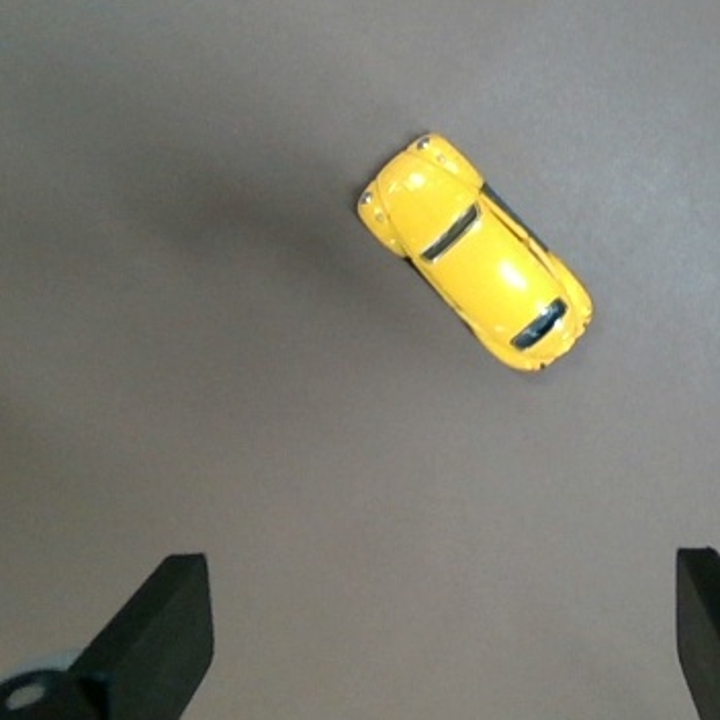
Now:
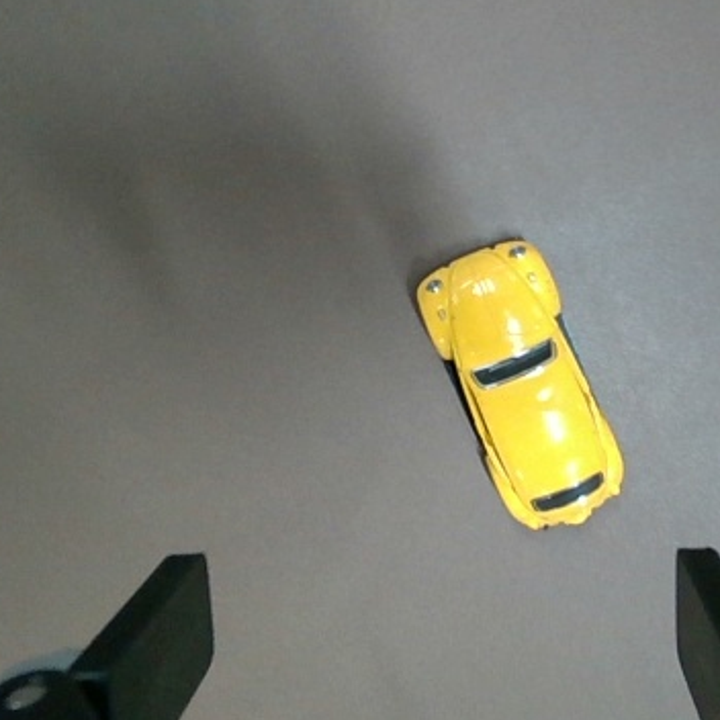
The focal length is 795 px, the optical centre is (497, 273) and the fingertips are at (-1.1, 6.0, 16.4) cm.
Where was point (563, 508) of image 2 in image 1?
[544, 338]
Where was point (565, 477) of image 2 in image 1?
[535, 312]
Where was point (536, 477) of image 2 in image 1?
[513, 323]
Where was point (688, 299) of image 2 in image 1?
[592, 130]
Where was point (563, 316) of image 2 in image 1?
[488, 184]
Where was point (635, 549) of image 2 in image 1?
[631, 360]
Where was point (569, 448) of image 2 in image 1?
[530, 289]
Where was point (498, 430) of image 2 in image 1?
[458, 292]
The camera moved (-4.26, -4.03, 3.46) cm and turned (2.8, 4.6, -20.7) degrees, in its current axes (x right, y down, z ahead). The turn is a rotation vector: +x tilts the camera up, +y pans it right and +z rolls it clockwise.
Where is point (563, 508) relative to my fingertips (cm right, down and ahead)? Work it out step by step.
Same point in image 1: (544, 338)
Lens distortion: small
With the camera's turn undone = (544, 338) rotated by (-2.8, -4.6, 20.7) degrees = (448, 378)
Shift in y = 378 − 508 = -130 px
Pixels from centre = 378 − 273 = 105 px
Depth = (focal length × move down − pixels from centre × move ahead) ÷ shift = (795 × (-4.03) − 105 × 3.46) ÷ (-130) = (-3203.85 − 363.3) ÷ (-130) = -3567.15 ÷ (-130) = 27.4 cm
Right of the camera = (x − centre x) × depth ÷ focal length = (563 − 497) × 27.4 ÷ 795 = 2.3 cm
Down from the camera = (y − centre y) × depth ÷ focal length = (508 − 273) × 27.4 ÷ 795 = 8.1 cm
Offset = (right, down, depth) − fingertips = (2.3, 8.1, 27.4) − (-1.1, 6.0, 16.4) = (3.4, 2.1, 11.0) cm
Between the fingers? no
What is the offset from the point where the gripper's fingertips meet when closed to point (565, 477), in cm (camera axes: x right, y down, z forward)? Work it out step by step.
Same point in image 1: (535, 312)
Lens distortion: small
With the camera's turn undone = (535, 312) rotated by (-2.8, -4.6, 20.7) degrees = (449, 350)
Shift in y = 350 − 477 = -127 px
Pixels from centre = 350 − 273 = 77 px
Depth = (focal length × move down − pixels from centre × move ahead) ÷ shift = (795 × (-4.03) − 77 × 3.46) ÷ (-127) = (-3203.85 − 266.42) ÷ (-127) = -3470.27 ÷ (-127) = 27.3 cm
Right of the camera = (x − centre x) × depth ÷ focal length = (565 − 497) × 27.3 ÷ 795 = 2.3 cm
Down from the camera = (y − centre y) × depth ÷ focal length = (477 − 273) × 27.3 ÷ 795 = 7.0 cm
Offset = (right, down, depth) − fingertips = (2.3, 7.0, 27.3) − (-1.1, 6.0, 16.4) = (3.4, 1.0, 10.9) cm
Between the fingers? no
